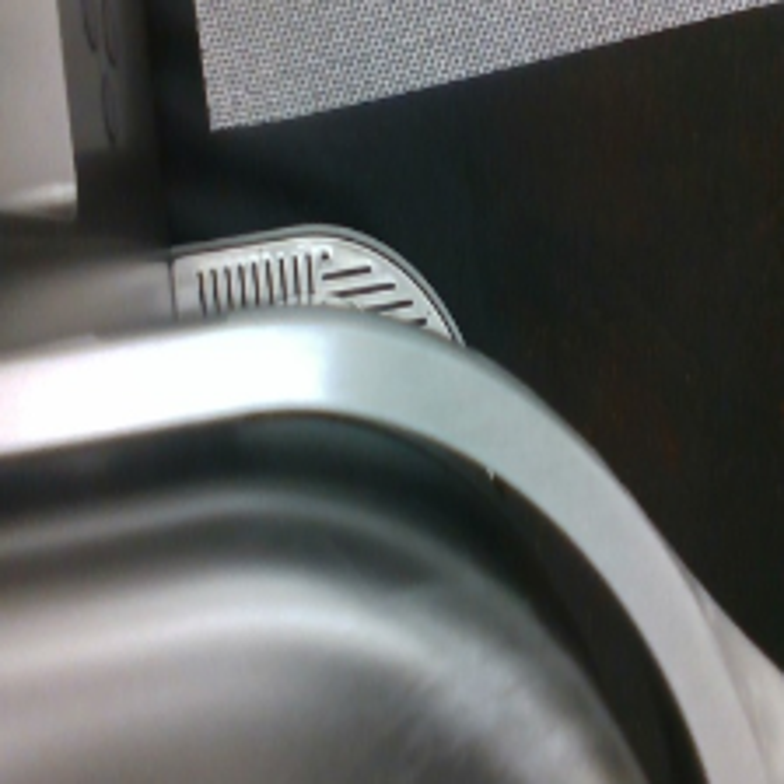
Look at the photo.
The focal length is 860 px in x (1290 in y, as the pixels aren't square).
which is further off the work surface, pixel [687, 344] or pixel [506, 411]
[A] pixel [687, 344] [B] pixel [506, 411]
[B]
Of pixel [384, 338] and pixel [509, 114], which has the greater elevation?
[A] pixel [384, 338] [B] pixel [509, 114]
[A]
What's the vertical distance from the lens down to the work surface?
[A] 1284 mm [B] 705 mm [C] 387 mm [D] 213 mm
[C]
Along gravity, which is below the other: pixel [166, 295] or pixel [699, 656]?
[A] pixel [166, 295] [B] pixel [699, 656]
[A]
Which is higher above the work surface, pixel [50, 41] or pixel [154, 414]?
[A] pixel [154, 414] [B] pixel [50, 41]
[A]
